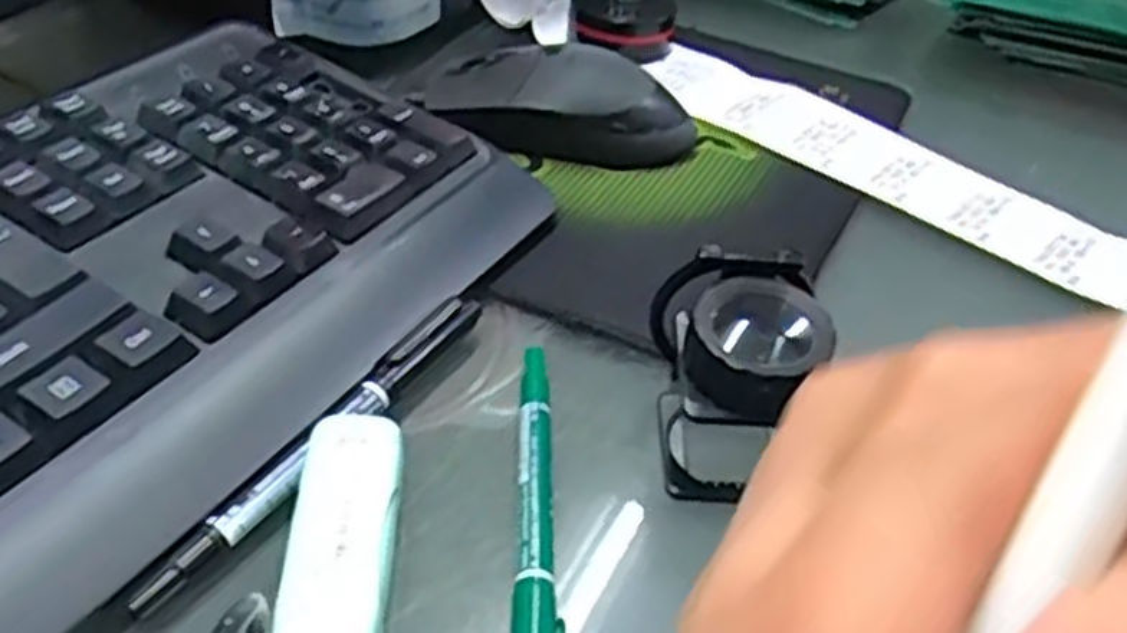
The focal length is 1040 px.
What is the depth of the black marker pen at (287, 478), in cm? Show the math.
Edge pixels: (133, 614), (476, 301)
Physical size across the view ~ 13.2 cm
Size in the image = sqrt((476 - 133)**2 + (614 - 301)**2) = 464 px
Depth = focal length * physical size / size in the image = 1040 * 13.2 / 464 = 29.6 cm
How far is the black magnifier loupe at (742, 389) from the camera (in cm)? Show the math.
Edge pixels: (716, 245), (716, 501)
Physical size across the view ~ 7.3 cm
Size in the image = 501 - 245 = 256 px
Depth = focal length * physical size / size in the image = 1040 * 7.3 / 256 = 29.7 cm
